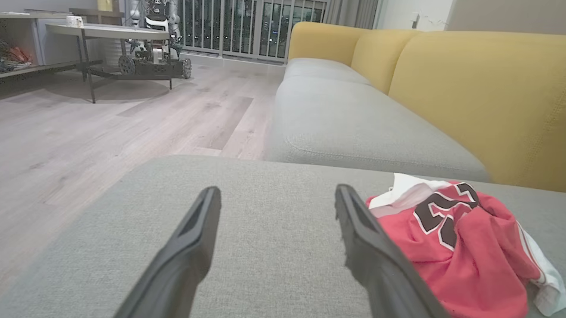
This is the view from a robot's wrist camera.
Compute the norm of the vector from the point at <453, 18> to the point at <334, 268>. Use cm.

186.7

Please compare the point at <453, 18> and the point at <371, 274> and say which is nearer to the camera.

point at <371, 274>

Report the depth value at the point at <154, 42>. Use cm.

266.5

